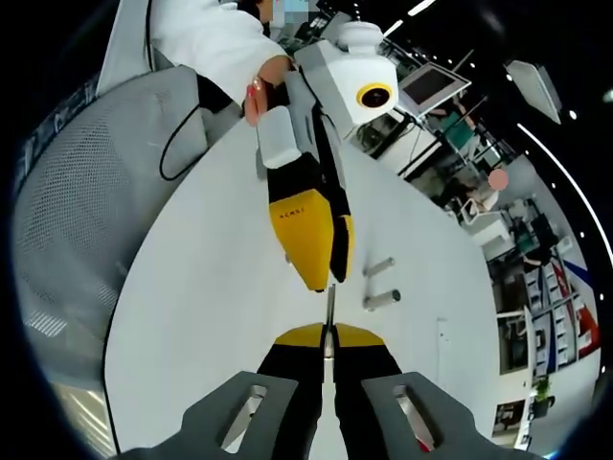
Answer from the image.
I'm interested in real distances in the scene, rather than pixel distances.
How far is the spot at pixel 182,97 away from the spot at pixel 300,301? 35.6cm
Tell me how far into the scene the spot at pixel 423,252 sits, measured from the camera. 47.5cm
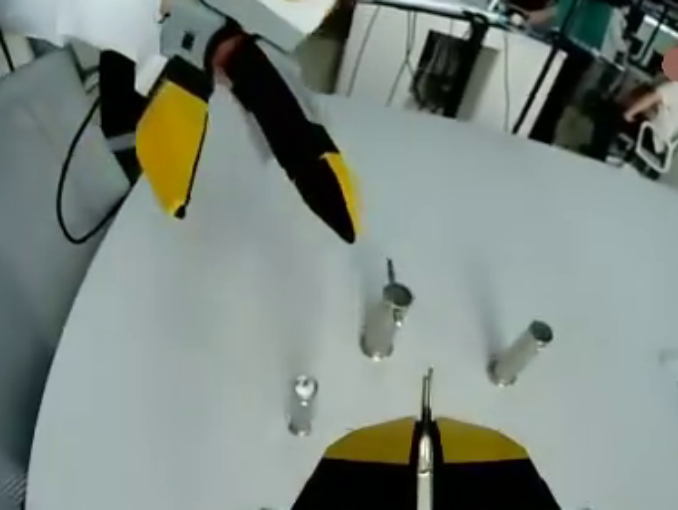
How far is the spot at pixel 305,251 away from the spot at pixel 655,33? 533.1cm
Tell me how far into the scene the spot at pixel 655,33 sits, measured from the camera. 290.2cm
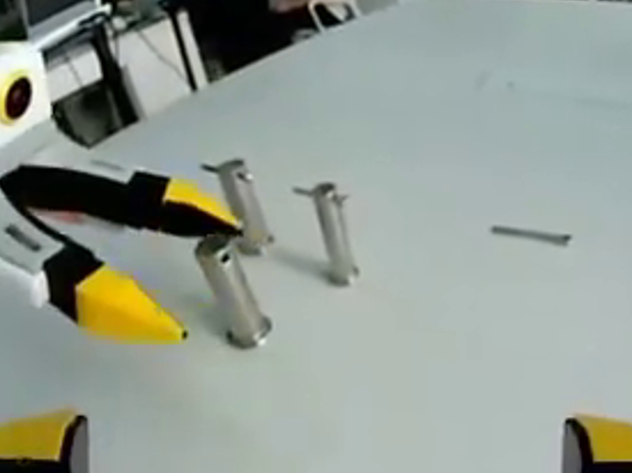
How far is the spot at pixel 543,278 away from the spot at pixel 518,458? 11.4cm
Tell me how far into the scene the bare metal pin at 230,292 sits, measured from the camera. 24.3cm
